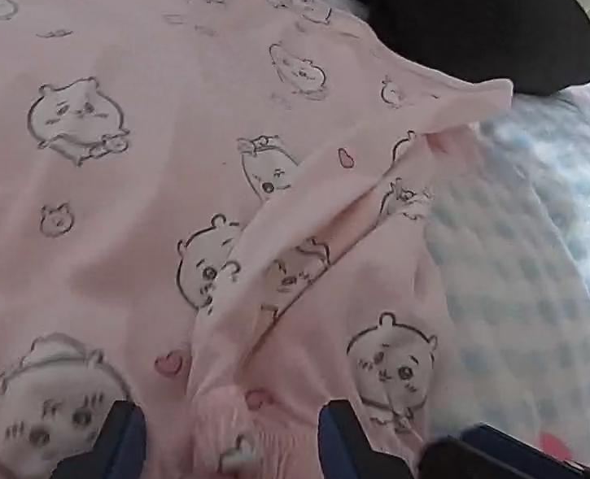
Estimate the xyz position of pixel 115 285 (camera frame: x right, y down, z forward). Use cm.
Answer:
(-5.3, 1.4, 14.3)

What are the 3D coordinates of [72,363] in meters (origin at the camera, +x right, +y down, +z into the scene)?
(-0.059, 0.033, 0.122)

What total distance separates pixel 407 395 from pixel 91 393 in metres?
0.113

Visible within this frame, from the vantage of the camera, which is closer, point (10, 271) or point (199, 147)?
point (10, 271)

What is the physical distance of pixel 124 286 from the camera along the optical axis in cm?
14.5

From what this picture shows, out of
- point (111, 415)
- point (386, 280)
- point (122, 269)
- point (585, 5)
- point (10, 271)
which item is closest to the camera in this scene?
point (111, 415)

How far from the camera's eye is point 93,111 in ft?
0.590

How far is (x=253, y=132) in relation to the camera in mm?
224

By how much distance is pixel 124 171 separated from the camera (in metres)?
0.171

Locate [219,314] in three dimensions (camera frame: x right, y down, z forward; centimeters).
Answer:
(-2.3, 2.3, 15.2)

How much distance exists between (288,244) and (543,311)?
7.46 inches

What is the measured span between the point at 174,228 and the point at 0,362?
75 millimetres

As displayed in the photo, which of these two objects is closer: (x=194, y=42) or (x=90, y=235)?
(x=90, y=235)

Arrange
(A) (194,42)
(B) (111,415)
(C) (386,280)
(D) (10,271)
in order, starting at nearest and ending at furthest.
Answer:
(B) (111,415)
(D) (10,271)
(C) (386,280)
(A) (194,42)

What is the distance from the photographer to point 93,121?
177 millimetres

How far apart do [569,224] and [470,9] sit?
0.214 meters

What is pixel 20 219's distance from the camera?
0.452ft

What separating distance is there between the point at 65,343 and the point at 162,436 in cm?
3.7

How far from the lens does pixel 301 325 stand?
0.163 metres

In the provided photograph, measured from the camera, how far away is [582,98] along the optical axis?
526 millimetres

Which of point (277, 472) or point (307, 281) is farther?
point (307, 281)

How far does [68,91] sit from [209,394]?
130 mm

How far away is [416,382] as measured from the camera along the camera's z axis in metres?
0.182
